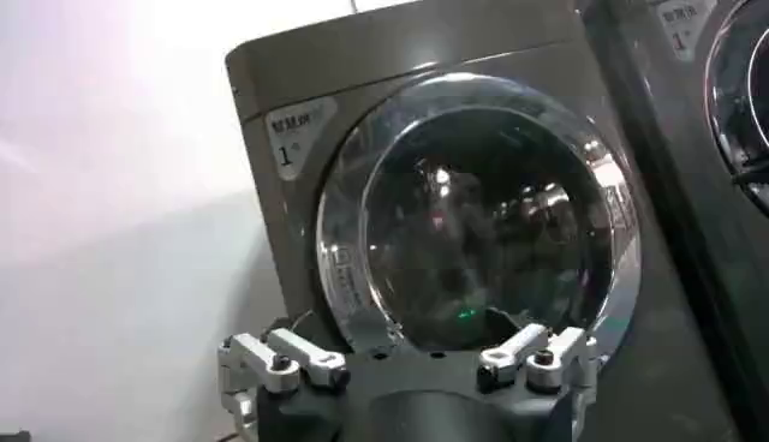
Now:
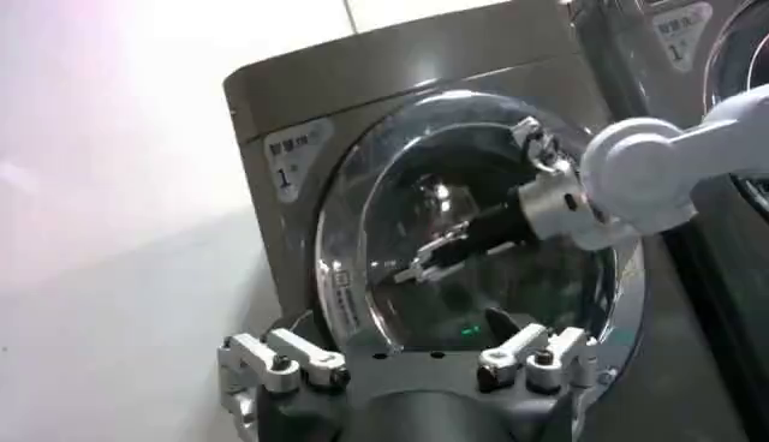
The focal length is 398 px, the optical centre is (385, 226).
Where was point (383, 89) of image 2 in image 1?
[386, 69]
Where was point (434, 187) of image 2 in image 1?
[433, 171]
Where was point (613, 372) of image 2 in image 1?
[605, 358]
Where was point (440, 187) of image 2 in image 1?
[439, 171]
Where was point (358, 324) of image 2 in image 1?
[359, 303]
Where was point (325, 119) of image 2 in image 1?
[328, 98]
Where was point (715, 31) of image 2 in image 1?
[718, 22]
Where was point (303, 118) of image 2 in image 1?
[305, 97]
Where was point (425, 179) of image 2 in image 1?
[425, 163]
